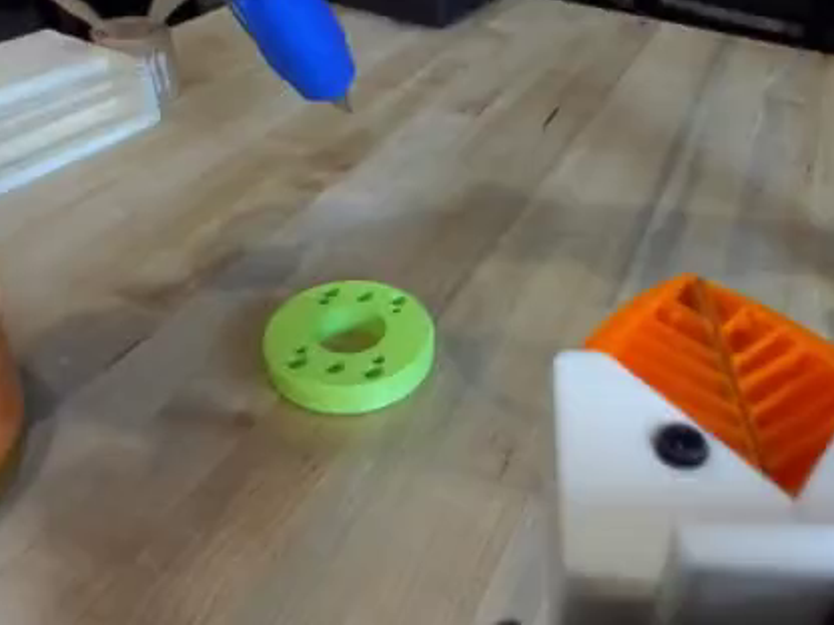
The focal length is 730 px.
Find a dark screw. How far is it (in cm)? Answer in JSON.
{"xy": [678, 441], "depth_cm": 11.7}
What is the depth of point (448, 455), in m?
0.355
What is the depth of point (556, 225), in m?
0.532
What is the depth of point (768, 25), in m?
1.894
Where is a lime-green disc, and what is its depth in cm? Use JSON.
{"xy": [349, 337], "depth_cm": 40.5}
